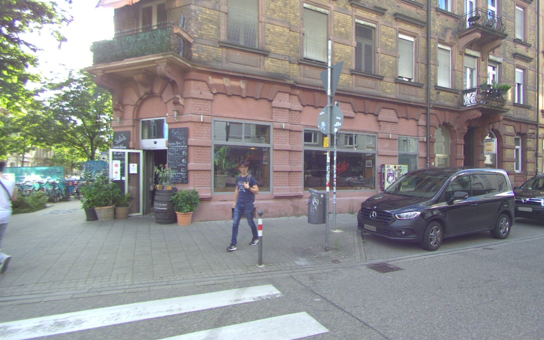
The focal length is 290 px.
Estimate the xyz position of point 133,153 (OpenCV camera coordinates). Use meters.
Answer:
(-4.53, -0.52, 9.56)

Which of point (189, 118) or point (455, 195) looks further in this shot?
point (189, 118)

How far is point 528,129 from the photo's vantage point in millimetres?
16808

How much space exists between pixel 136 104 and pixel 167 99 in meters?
1.38

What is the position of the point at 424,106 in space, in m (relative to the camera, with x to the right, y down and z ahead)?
(6.97, -2.77, 13.10)

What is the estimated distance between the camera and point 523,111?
54.4 ft

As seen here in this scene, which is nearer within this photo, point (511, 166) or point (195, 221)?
point (195, 221)

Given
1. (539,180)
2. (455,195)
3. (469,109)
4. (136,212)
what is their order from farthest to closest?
(469,109) > (539,180) > (136,212) > (455,195)

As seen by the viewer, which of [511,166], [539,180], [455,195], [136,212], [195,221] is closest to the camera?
[455,195]

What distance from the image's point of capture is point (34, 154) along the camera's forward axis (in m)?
62.6

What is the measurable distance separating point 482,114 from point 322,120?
41.8ft

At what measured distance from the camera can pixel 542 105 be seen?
17814mm

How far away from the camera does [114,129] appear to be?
9670 millimetres

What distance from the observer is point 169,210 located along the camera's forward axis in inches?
323

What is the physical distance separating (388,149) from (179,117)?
8403 millimetres

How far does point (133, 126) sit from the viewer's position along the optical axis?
961 cm

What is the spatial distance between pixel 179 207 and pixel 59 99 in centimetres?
3198

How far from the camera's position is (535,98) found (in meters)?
17.0

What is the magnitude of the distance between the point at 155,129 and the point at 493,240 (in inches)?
519

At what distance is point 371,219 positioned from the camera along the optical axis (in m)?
6.61

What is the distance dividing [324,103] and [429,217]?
3.35 m

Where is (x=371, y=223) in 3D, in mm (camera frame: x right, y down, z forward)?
(2316, 1194, 6665)

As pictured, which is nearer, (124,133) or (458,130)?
(124,133)
